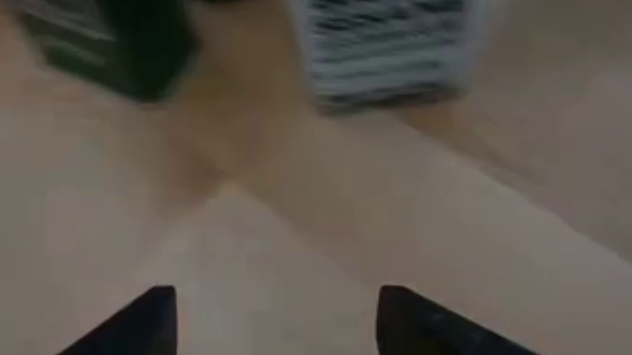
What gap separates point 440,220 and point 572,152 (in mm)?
37

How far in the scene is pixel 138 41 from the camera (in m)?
0.165

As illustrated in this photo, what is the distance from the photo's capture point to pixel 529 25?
18.1cm

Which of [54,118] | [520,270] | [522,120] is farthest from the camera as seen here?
[54,118]

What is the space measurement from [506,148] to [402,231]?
3.5 cm

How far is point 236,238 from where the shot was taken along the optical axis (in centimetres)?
15.7

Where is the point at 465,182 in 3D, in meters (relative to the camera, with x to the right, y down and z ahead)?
(0.038, 0.002, 0.158)

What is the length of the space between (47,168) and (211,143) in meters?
0.056

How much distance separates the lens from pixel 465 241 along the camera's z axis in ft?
0.491

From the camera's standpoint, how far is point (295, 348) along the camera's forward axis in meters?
0.140

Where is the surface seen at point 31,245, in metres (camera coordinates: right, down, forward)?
(-0.086, 0.020, 0.164)

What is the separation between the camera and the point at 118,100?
0.188 metres

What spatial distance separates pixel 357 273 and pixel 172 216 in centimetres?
5.5

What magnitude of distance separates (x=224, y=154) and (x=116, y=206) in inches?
1.41

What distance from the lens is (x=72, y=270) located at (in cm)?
15.8

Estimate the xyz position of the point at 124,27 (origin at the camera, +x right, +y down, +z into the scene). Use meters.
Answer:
(-0.054, -0.042, 0.158)

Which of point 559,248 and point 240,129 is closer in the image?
point 559,248

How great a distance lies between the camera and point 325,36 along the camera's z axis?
0.143 meters

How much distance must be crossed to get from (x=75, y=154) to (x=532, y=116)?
5.31 inches

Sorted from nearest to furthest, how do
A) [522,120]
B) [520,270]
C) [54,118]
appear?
[520,270] → [522,120] → [54,118]

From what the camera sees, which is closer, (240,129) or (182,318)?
(182,318)

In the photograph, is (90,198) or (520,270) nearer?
(520,270)

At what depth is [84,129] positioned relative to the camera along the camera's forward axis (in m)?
0.184
